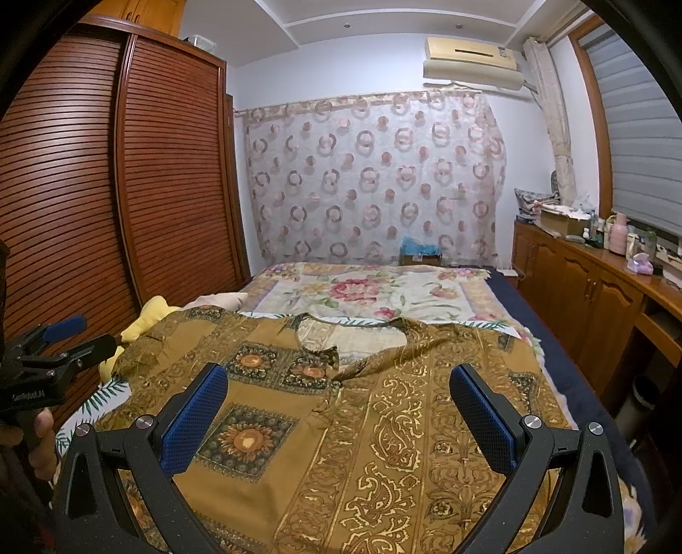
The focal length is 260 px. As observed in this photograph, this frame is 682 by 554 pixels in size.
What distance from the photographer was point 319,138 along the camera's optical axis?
76.19 inches

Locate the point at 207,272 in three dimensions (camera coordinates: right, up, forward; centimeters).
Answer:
(-66.5, 9.6, 119.7)

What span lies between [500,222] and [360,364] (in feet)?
7.118

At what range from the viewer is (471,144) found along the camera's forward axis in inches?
66.81

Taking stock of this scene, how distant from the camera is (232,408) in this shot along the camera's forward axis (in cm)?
28.5

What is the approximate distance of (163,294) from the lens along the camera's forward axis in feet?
2.965

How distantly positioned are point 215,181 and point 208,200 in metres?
0.127

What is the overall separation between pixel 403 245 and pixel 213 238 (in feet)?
4.870

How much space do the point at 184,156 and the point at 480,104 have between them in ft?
7.104

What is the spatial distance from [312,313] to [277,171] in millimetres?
1589

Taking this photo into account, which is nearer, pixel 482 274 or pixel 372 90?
pixel 482 274

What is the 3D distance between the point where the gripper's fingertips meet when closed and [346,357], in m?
0.248

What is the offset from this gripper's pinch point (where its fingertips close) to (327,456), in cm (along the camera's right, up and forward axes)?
(-1.4, -12.6, 9.3)

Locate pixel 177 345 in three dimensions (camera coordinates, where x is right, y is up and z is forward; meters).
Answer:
(-0.275, -0.092, 0.377)

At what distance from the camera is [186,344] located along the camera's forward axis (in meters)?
0.385

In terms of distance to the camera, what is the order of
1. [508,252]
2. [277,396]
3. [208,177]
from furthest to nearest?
[508,252] > [208,177] > [277,396]

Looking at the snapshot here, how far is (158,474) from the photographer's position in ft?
0.132

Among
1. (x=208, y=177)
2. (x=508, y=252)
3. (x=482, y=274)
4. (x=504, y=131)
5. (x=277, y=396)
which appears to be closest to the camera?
(x=277, y=396)

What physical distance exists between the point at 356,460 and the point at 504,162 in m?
2.346

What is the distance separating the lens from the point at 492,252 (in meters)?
1.975

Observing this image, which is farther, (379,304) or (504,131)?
(504,131)

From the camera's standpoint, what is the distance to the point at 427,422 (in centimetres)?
24.9

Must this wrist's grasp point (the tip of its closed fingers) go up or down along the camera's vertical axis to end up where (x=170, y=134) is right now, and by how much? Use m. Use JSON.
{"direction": "up", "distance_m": 0.719}

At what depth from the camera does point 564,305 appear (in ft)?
3.856

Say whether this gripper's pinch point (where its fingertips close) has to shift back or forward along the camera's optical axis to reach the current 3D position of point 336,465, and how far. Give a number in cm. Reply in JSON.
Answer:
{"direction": "forward", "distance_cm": 8.2}

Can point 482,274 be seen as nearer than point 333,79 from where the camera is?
Yes

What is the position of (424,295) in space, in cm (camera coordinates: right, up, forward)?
(39.1, -1.8, 119.3)
